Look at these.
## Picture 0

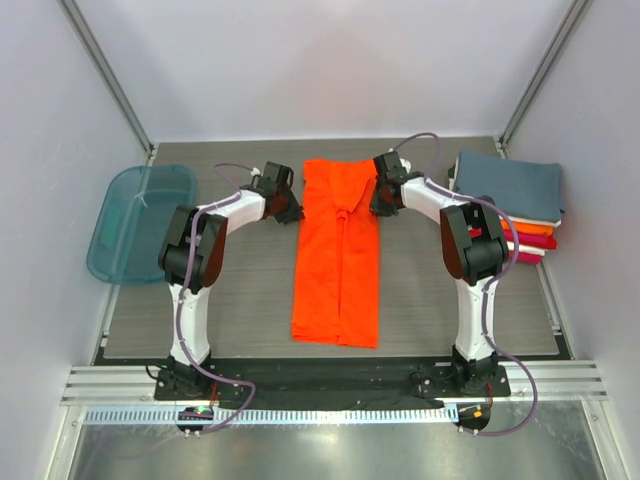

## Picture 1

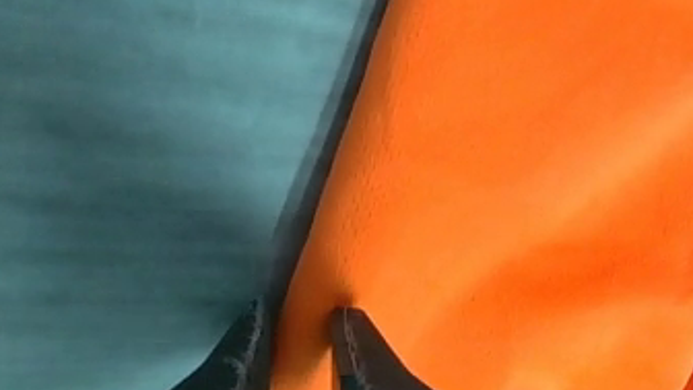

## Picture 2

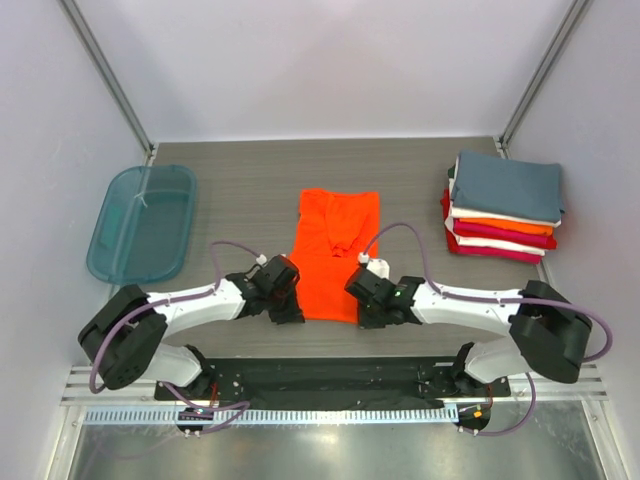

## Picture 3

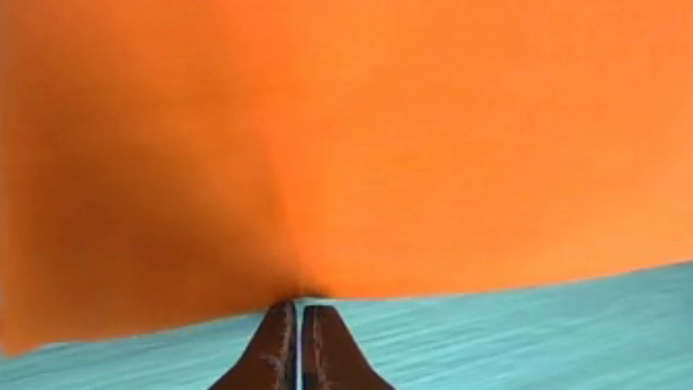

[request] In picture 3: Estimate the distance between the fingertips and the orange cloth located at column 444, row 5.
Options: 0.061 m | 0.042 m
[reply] 0.061 m
